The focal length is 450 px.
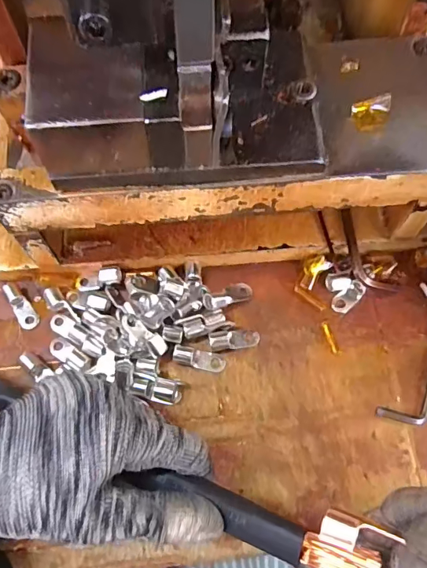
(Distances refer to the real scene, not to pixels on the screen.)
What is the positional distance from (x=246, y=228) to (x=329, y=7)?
195 millimetres

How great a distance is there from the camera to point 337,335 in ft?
0.943

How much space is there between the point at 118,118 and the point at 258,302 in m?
0.145

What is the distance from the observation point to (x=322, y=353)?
0.283m

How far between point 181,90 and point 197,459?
0.521ft

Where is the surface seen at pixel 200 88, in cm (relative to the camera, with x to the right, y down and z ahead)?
(-0.6, -7.9, 20.4)

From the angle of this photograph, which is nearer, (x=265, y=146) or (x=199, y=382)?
(x=265, y=146)

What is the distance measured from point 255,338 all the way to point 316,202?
0.089 meters

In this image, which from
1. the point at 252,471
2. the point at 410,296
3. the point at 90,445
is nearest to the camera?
the point at 90,445

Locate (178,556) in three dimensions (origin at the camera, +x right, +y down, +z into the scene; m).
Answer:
(-0.019, 0.154, 0.234)

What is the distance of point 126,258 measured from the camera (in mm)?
293

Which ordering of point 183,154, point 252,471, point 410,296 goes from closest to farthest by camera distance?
point 183,154 → point 252,471 → point 410,296

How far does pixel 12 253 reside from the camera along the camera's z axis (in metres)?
0.293

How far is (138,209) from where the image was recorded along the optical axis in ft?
0.797

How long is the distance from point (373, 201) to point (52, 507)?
21.9 centimetres

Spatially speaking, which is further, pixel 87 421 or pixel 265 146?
pixel 265 146

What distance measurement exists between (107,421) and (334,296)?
0.175 meters

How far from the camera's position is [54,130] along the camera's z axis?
20.0 centimetres

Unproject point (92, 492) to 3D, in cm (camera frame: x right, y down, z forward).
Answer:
(-5.1, 8.9, 17.9)

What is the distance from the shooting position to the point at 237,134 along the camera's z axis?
231mm

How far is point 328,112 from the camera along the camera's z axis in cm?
24.9

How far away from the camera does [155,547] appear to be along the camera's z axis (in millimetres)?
234

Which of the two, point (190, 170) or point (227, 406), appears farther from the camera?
point (227, 406)
